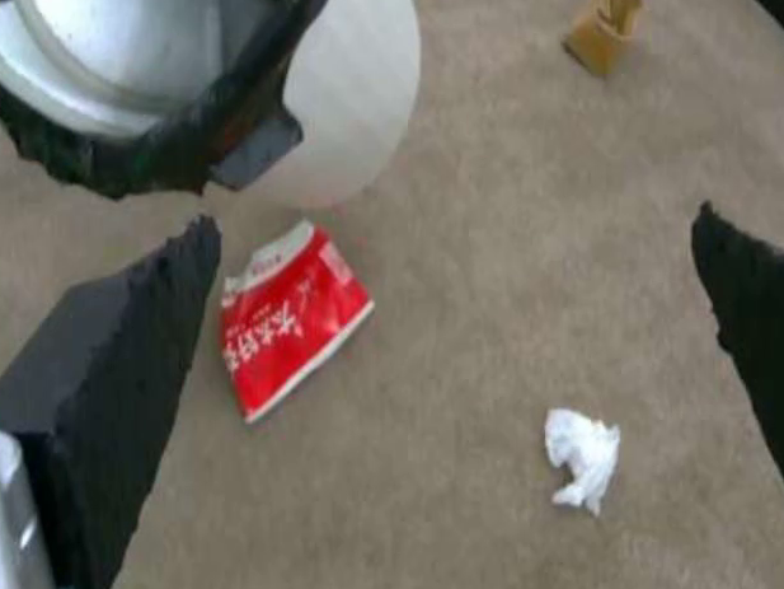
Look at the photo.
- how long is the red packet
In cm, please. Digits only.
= 15.0
